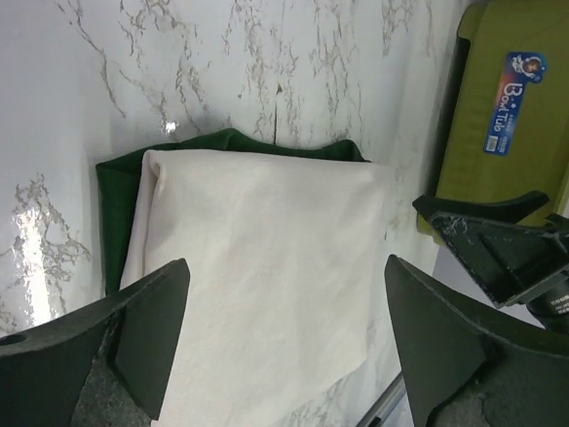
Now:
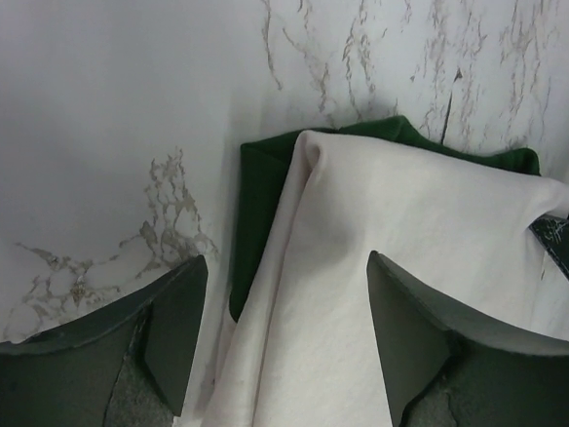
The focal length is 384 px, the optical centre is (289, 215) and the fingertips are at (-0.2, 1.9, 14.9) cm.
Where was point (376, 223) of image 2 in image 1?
[219, 216]
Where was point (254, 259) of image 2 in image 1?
[121, 257]
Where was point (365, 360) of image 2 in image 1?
[231, 323]
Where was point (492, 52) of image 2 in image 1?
[305, 69]
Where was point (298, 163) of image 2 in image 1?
[146, 176]
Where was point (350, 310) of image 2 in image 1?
[209, 285]
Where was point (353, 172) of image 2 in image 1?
[192, 177]
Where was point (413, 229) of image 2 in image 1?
[253, 214]
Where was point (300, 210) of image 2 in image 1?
[152, 213]
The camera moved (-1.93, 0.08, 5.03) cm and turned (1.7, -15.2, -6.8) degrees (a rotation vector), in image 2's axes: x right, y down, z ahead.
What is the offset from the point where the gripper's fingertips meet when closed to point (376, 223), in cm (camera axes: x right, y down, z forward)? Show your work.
In image 1: (219, 216)
Lens distortion: small
With the camera's turn undone = (219, 216) rotated by (-1.7, 15.2, 6.8) degrees = (321, 225)
Disparity in x = 321 - 376 = -55 px
Pixels from centre = 321 - 289 = 32 px
Depth = (focal length * move right - pixels from centre * move ahead) / disparity = (384 * (-1.93) - 32 * 5.03) / (-55) = (-741.12 - 160.96) / (-55) = -902.08 / (-55) = 16.4 cm
Right of the camera = (x - centre x) * depth / focal length = (376 - 289) * 16.4 / 384 = 3.7 cm
Down from the camera = (y - centre y) * depth / focal length = (223 - 215) * 16.4 / 384 = 0.3 cm
From the fingertips = (right, down, depth) - fingertips = (3.7, 0.3, 16.4) - (-0.2, 1.9, 14.9) = (3.9, -1.6, 1.5) cm
Between the fingers? no
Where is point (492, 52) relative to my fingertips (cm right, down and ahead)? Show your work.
In image 1: (305, 69)
Lens distortion: small
With the camera's turn undone = (305, 69) rotated by (-1.7, 15.2, 6.8) degrees = (427, 84)
Disparity in x = 427 - 492 = -65 px
Pixels from centre = 427 - 289 = 138 px
Depth = (focal length * move right - pixels from centre * move ahead) / disparity = (384 * (-1.93) - 138 * 5.03) / (-65) = (-741.12 - 694.14) / (-65) = -1435.26 / (-65) = 22.1 cm
Right of the camera: about 11.8 cm
Down from the camera: about -9.6 cm
From the fingertips = (right, down, depth) - fingertips = (11.8, -9.6, 22.1) - (-0.2, 1.9, 14.9) = (12.0, -11.5, 7.2) cm
Between the fingers? no
